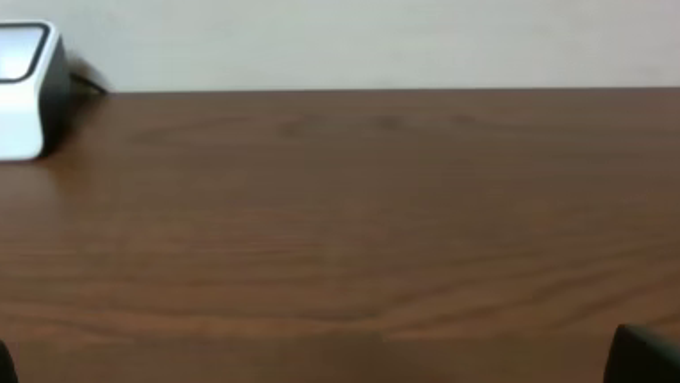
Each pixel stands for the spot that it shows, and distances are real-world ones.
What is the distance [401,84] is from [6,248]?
0.40 m

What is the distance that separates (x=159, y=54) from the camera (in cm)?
57.5

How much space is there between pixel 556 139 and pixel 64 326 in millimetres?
425

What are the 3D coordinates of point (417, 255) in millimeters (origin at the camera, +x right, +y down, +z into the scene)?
(50, 42, 383)

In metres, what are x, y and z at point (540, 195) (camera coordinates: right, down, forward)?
(0.151, 0.002, 0.450)

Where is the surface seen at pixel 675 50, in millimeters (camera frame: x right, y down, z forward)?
(346, -146, 616)

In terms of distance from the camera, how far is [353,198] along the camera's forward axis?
1.430ft

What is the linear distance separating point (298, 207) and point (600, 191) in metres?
0.23

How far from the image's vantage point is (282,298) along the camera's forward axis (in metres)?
0.34

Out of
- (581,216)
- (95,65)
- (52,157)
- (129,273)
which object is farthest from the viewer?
(95,65)

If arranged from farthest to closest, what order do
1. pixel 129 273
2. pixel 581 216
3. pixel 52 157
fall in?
pixel 52 157 → pixel 581 216 → pixel 129 273

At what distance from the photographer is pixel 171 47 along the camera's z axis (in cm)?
57.1

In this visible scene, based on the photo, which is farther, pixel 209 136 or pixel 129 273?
pixel 209 136

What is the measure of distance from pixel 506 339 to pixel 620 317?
2.84 inches

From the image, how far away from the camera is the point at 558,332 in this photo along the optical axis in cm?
33.1

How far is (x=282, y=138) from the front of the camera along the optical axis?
0.52 meters

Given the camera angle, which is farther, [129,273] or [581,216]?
[581,216]

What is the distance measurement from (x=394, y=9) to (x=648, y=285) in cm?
33.9

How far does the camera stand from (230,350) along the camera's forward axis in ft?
1.01

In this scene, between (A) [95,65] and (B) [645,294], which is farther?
(A) [95,65]

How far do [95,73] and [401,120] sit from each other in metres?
0.32

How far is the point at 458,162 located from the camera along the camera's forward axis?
489 mm

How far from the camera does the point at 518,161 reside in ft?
1.62
